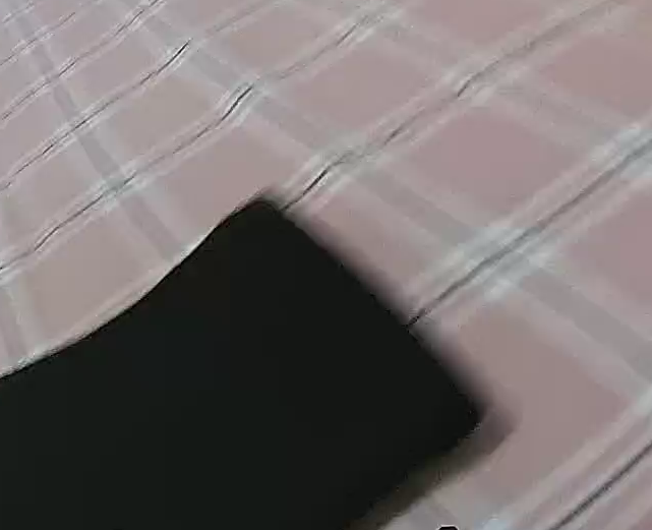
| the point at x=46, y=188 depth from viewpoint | 373 mm |
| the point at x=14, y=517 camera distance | 225 mm |
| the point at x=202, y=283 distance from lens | 277 mm |
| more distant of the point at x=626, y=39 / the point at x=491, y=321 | the point at x=626, y=39 |
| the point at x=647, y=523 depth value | 164 mm |
